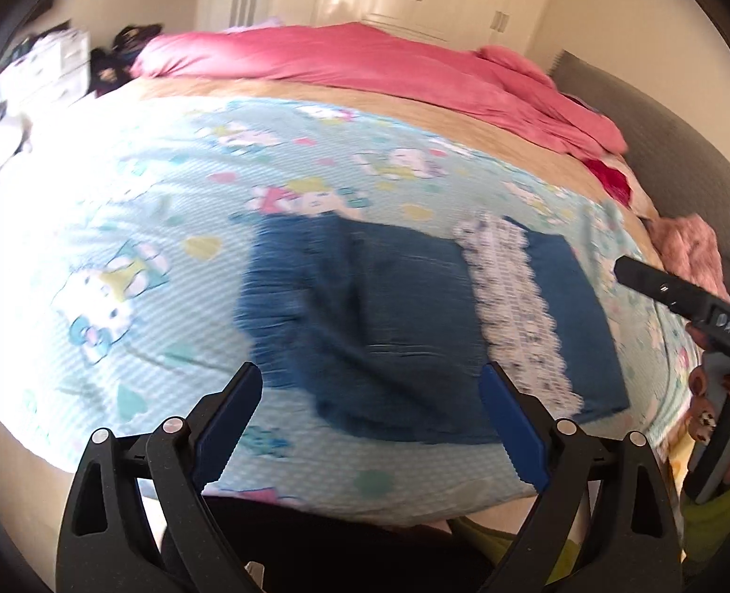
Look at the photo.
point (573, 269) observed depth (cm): 28.1
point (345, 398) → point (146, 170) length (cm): 34.4
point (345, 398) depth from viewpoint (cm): 15.1
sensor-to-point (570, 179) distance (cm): 62.3
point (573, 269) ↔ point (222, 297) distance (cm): 36.4
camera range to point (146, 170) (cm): 25.3
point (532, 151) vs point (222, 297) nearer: point (222, 297)
